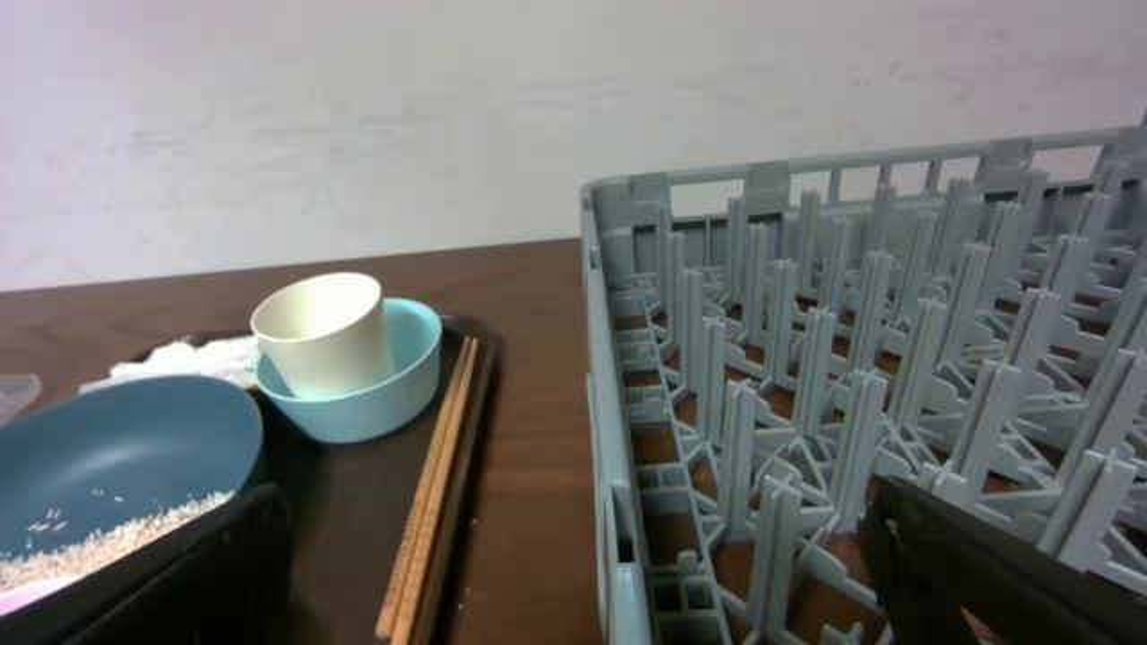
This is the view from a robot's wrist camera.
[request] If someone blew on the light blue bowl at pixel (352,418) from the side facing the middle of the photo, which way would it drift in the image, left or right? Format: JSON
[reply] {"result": "left"}
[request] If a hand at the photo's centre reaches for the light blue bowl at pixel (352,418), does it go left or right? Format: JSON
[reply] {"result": "left"}
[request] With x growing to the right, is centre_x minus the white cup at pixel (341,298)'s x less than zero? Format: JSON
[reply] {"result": "no"}
